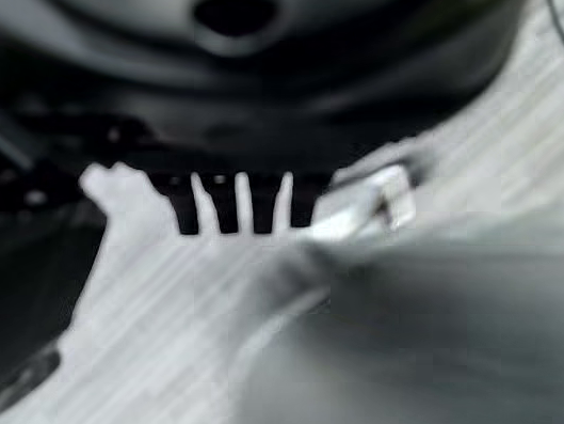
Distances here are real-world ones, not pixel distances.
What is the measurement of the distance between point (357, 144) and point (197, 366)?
0.781m

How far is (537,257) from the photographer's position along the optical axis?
191 millimetres

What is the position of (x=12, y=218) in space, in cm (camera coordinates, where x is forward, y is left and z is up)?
(5.7, 5.0, -0.1)

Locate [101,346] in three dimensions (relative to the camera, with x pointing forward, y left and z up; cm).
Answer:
(75.5, 45.4, -33.7)

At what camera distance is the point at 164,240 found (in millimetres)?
728

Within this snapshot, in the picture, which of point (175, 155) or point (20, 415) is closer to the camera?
point (175, 155)

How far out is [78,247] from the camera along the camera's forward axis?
0.071m

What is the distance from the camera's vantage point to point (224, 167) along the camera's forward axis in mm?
78

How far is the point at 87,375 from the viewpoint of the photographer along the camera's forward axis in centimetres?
76.2

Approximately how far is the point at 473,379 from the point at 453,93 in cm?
11.4

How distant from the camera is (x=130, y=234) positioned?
0.740 meters

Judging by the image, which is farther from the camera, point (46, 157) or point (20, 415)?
point (20, 415)

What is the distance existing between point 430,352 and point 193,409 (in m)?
0.765

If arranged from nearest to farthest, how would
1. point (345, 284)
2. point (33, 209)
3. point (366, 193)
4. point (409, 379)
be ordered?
point (33, 209)
point (409, 379)
point (345, 284)
point (366, 193)

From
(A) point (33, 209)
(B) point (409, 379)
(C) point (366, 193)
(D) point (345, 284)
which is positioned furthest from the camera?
(C) point (366, 193)

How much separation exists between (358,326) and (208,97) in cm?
13.6

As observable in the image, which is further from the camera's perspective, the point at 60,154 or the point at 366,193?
the point at 366,193

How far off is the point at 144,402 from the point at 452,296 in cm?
83.4

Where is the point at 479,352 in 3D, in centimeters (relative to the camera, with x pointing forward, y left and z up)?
(13.2, -8.0, -5.7)

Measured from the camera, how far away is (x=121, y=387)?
74.8 cm

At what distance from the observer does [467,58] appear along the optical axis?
5.7cm

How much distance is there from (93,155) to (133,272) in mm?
760

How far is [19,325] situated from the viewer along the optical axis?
0.070m
